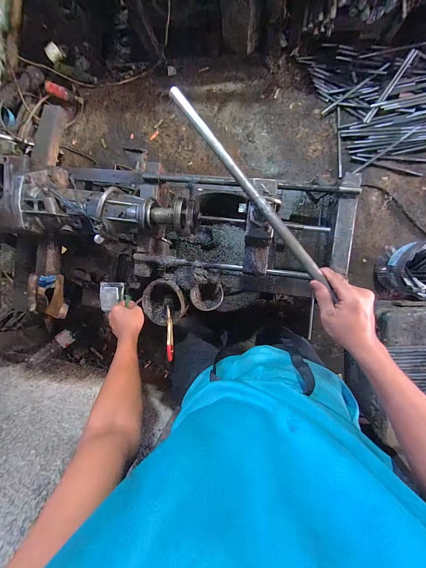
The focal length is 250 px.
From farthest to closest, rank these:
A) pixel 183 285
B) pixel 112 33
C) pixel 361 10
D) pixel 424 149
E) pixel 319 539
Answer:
1. pixel 112 33
2. pixel 424 149
3. pixel 361 10
4. pixel 183 285
5. pixel 319 539

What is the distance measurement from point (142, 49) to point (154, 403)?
172.6 cm

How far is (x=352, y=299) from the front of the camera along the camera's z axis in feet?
1.190

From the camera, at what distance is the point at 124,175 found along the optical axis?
30.02 inches

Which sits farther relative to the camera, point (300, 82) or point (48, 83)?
point (48, 83)

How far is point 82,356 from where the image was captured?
1.472 metres

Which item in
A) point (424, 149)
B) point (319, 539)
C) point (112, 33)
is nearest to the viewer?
point (319, 539)

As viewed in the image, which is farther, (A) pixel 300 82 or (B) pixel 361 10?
(A) pixel 300 82

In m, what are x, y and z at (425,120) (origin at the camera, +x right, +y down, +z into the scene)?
(0.979, -0.754, 1.153)

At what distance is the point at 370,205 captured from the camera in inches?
47.27

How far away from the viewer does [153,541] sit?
19.3 centimetres

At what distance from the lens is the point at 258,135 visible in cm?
128.5

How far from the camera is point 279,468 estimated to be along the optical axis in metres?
0.252

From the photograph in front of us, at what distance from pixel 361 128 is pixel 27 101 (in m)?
1.781

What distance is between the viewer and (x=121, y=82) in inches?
52.94

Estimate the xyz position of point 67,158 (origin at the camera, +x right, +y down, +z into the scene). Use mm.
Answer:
(-820, -712, 1414)

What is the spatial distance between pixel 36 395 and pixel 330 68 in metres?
2.013

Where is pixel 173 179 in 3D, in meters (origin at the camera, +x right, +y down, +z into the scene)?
(-0.102, -0.268, 0.643)

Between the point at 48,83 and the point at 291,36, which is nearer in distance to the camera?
the point at 291,36

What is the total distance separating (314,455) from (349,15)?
1527 millimetres

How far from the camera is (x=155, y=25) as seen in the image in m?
1.101

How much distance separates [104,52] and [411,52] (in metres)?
1.499

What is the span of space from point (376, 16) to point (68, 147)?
153.9 cm
